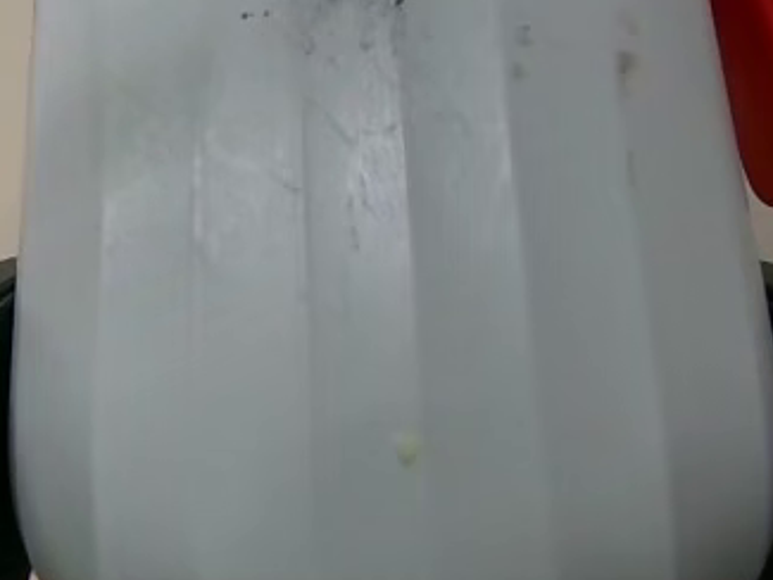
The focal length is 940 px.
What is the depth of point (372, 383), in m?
0.067
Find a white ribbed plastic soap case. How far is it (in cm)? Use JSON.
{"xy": [388, 250], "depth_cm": 6.9}
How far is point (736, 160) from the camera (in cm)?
7.6
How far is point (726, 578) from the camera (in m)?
0.067
